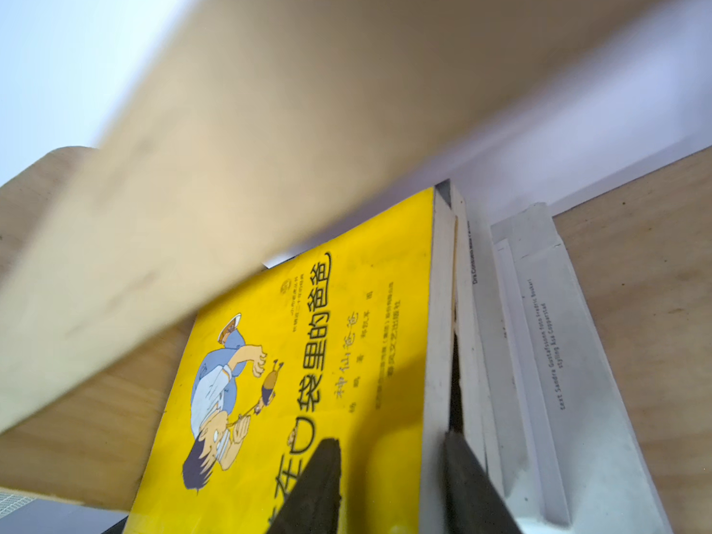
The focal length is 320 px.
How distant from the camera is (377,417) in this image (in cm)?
10.4

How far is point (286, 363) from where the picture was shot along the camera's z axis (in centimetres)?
15.6

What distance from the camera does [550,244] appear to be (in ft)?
0.702

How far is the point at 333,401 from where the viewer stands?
12.3cm

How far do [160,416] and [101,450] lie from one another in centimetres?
3.3

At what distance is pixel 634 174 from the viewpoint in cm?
24.9

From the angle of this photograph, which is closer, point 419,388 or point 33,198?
point 419,388

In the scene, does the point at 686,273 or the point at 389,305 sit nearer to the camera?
the point at 389,305

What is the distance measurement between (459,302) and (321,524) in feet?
0.266

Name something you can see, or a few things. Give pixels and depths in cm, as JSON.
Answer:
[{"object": "yellow book", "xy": [311, 367], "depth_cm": 14.1}]

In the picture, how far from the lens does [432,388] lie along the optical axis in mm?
99

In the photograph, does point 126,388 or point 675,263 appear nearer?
point 675,263

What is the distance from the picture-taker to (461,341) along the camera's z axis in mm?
115

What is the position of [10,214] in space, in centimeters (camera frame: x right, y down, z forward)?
(-19.8, -2.8, 20.8)

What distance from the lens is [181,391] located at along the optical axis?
230 mm

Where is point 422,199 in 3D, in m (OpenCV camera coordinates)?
(0.029, -0.027, 0.136)

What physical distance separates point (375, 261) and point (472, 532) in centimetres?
9.5

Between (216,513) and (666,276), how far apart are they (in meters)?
0.269
